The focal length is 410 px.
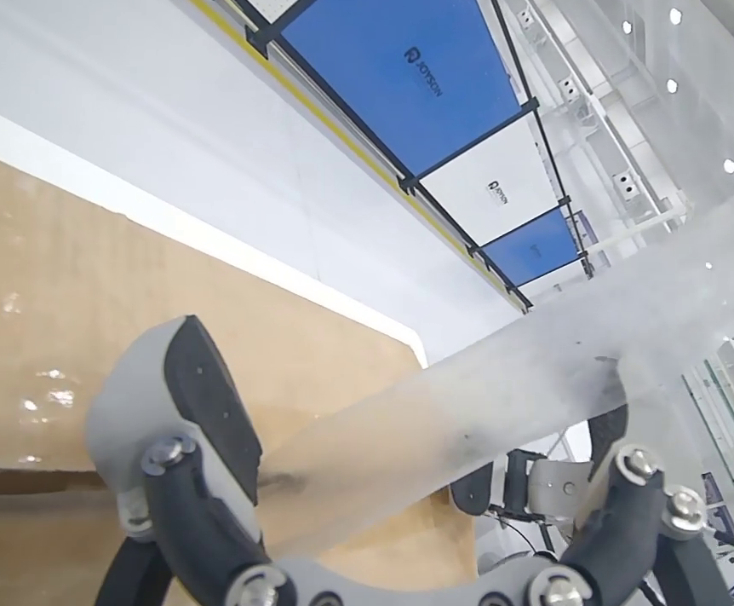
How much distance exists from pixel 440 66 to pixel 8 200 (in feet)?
8.93

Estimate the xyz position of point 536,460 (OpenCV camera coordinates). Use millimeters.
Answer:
(123, 116, 280)

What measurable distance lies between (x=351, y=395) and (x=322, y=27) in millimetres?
2420

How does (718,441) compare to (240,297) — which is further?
(718,441)

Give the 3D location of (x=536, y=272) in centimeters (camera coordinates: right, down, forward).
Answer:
(204.9, -37.5, 475.8)

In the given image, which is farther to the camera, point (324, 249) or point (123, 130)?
point (324, 249)

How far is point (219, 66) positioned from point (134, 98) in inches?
23.54

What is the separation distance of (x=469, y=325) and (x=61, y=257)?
323.7 cm

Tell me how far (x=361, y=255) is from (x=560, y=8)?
23.241 feet

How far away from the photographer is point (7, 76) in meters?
1.05

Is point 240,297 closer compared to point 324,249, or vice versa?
point 240,297

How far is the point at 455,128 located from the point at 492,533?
2564mm

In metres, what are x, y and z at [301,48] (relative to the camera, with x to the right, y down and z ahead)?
(-0.351, -1.353, 2.245)

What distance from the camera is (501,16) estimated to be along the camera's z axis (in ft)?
7.29

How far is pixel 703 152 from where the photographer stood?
6.46m

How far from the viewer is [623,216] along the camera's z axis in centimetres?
657.4

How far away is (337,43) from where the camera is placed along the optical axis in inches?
88.45

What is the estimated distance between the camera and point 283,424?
8.27 inches

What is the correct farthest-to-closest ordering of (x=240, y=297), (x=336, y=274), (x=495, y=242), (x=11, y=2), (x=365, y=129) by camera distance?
(x=495, y=242), (x=365, y=129), (x=336, y=274), (x=11, y=2), (x=240, y=297)

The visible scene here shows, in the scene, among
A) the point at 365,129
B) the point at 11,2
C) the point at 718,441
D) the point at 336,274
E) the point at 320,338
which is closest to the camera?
the point at 320,338

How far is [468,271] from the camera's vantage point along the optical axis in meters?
3.87

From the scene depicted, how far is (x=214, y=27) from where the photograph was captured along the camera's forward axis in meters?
1.92

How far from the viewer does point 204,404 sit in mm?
93
